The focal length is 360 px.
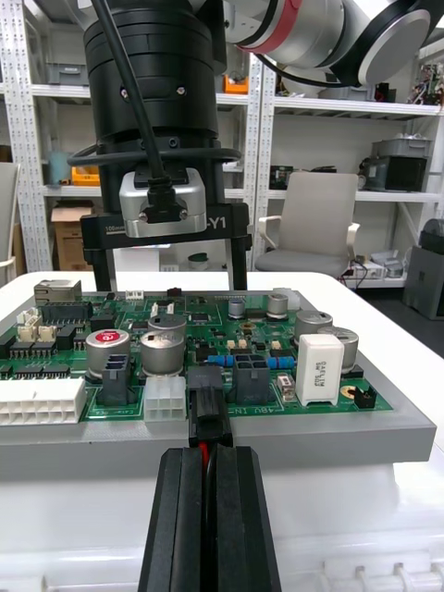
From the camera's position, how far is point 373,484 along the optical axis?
0.138 metres

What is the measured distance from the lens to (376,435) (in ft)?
0.413

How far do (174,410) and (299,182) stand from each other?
6.834 feet

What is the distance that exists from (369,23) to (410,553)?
41.6cm

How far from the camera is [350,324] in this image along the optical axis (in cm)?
59.1

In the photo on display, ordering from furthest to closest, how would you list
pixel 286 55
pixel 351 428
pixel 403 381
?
1. pixel 403 381
2. pixel 286 55
3. pixel 351 428

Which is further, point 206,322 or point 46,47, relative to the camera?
point 46,47

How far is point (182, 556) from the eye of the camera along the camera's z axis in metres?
0.074

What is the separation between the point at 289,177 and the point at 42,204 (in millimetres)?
1467

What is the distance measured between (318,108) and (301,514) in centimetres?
244.9

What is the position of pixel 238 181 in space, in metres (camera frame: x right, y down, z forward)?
(0.118, -0.693, 2.224)

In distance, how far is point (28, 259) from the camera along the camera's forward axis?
2.220 m

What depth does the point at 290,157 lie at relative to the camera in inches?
101.24

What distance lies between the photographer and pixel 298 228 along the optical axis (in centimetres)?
206.1

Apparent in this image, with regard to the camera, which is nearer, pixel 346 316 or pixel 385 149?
pixel 346 316

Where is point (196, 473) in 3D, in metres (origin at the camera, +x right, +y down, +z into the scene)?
(-0.006, 0.047, 0.095)

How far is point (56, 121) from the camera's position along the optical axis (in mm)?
2279

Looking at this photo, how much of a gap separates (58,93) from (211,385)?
2.356 metres

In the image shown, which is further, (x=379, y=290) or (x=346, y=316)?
(x=379, y=290)

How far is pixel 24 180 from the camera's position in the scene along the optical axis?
2099mm

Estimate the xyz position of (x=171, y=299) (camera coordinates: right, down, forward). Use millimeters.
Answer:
(-32, 3, 249)

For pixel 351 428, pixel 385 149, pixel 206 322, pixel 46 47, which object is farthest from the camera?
pixel 385 149

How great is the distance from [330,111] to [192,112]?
2420 mm
